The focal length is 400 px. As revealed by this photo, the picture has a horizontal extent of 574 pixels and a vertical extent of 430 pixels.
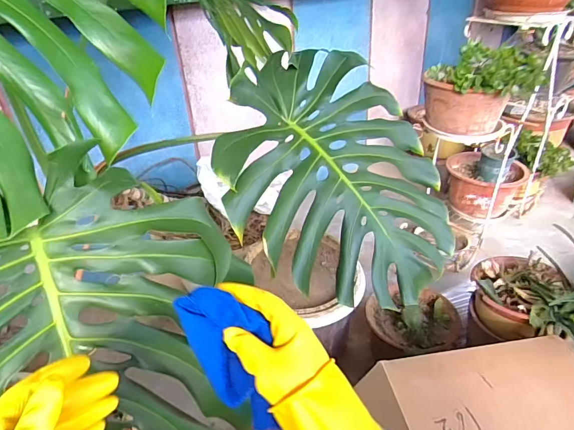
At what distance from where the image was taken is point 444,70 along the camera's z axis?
1.23 metres

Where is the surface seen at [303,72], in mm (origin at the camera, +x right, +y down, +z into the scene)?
(28, -250, 703)

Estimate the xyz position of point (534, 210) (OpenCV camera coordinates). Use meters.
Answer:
(1.137, -0.022, 1.843)

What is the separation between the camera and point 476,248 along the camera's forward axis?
1.45m

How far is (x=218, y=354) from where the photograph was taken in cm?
37.3

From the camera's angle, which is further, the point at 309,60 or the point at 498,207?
the point at 498,207

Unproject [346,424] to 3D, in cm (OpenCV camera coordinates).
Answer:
(5.0, 17.5, 33.5)

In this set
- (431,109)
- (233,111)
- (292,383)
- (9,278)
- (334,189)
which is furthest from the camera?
(233,111)

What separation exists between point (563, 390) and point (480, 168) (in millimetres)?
1020

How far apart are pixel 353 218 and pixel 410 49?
1.83 metres

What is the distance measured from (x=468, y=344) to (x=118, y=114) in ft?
3.16

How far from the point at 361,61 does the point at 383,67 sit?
147.1 centimetres

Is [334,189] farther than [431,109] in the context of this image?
No

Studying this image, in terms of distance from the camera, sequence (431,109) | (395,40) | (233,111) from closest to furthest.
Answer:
1. (431,109)
2. (233,111)
3. (395,40)

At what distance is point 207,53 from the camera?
1.32 metres

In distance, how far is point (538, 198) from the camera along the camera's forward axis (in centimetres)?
189.3

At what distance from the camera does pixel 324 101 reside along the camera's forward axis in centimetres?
69.2

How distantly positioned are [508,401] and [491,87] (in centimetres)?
77.3

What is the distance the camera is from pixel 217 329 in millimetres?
375

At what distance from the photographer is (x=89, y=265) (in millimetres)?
466

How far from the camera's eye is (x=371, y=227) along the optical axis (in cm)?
63.6

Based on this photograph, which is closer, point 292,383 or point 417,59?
point 292,383

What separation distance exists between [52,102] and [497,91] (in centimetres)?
104.2
